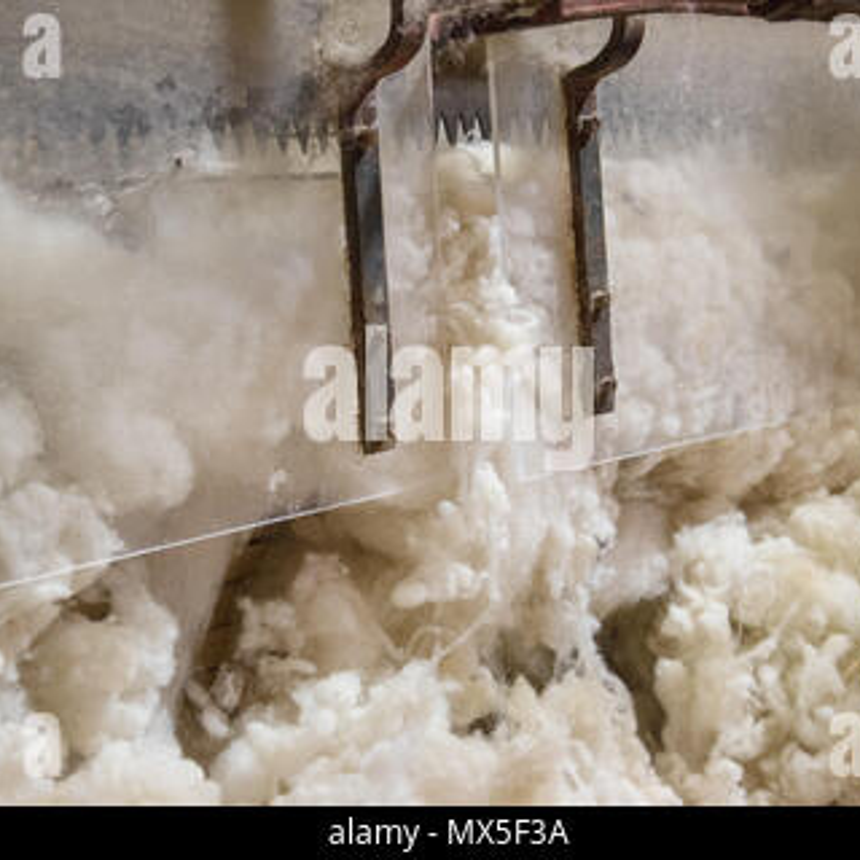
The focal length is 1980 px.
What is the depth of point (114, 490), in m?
1.57
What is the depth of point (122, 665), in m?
1.61
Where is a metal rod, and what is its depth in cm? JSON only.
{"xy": [595, 202], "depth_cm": 187.2}
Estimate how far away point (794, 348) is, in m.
2.09
